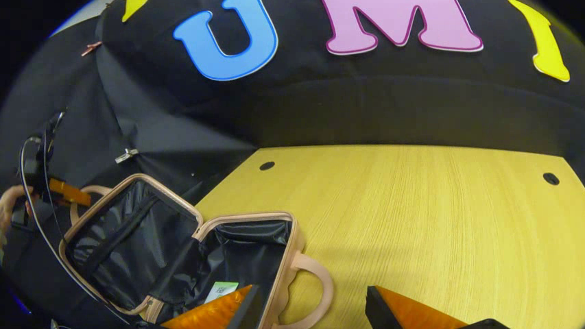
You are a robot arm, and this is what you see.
Q1. Give me the range from the camera to the yellow table located at (429, 216). Roughly is fine. Spell it out.
A1. Three hundred sixty-three millimetres

Q2. Quick check: how far is the yellow table located at (429, 216) from the spot at pixel (350, 70)? Roughly is fine. Spell it out.
A2. Four hundred thirty-six millimetres

Q3. depth of the spot at pixel (353, 114) relative to the spot at pixel (354, 252), how much more
Roughly is fine. Spell it out.
A3. Two hundred fifty-nine millimetres

Q4. In terms of distance from the camera, does the spot at pixel (182, 136) exceed the small pink suitcase located at (278, 243)? Yes or no?
A4. Yes

Q5. Looking at this photo, what's the depth of the spot at pixel (250, 303)? Roughly is fine. Spell it out.
A5. One hundred five millimetres

Q6. Is the spot at pixel (411, 314) farther from the camera than the spot at pixel (346, 190), or is it the other way around?
A6. The spot at pixel (346, 190)

Q7. Is the spot at pixel (350, 70) less than 230 millimetres from the camera? Yes or no?
A7. No

